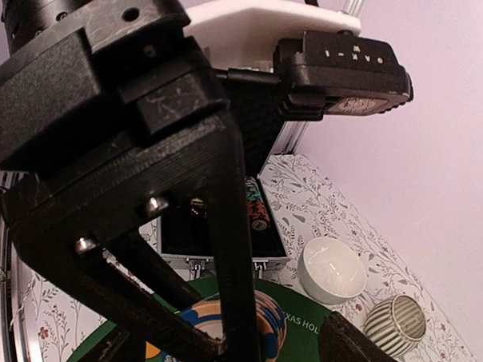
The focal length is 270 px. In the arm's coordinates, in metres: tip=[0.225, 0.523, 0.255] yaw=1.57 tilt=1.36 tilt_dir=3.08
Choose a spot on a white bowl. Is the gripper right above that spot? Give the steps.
White bowl: at (333, 277)
Spot straight below the gripper: below the picture
Offset right in the picture ≈ 0.240 m
Offset up in the picture ≈ 0.197 m
Picture right, in the arm's axes = (cos(yaw), sin(yaw)) = (cos(1.57), sin(1.57)) = (0.001, 1.000)
Picture up, in the arm's axes = (-sin(yaw), cos(yaw)) = (-1.000, 0.001)
Move = offset right × picture right + offset up × picture up = 0.240 × (0.001, 1.000) + 0.197 × (-1.000, 0.001) = (-0.197, 0.240) m
New position = tip + move = (0.225, 0.523) + (-0.197, 0.240) = (0.028, 0.763) m
Distance to move = √((-0.197)² + 0.240²) = 0.310 m
Lined up (within 0.02 m)? 0.310 ≥ 0.02, so no
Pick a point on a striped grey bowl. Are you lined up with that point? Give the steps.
Striped grey bowl: at (395, 325)
Spot straight below the gripper: below the picture
Offset right in the picture ≈ 0.296 m
Offset up in the picture ≈ 0.081 m
Picture right, in the arm's axes = (cos(yaw), sin(yaw)) = (cos(1.57), sin(1.57)) = (0.001, 1.000)
Picture up, in the arm's axes = (-sin(yaw), cos(yaw)) = (-1.000, 0.001)
Move = offset right × picture right + offset up × picture up = 0.296 × (0.001, 1.000) + 0.081 × (-1.000, 0.001) = (-0.081, 0.296) m
New position = tip + move = (0.225, 0.523) + (-0.081, 0.296) = (0.144, 0.819) m
Distance to move = √((-0.081)² + 0.296²) = 0.307 m
Lined up (within 0.02 m)? 0.307 ≥ 0.02, so no
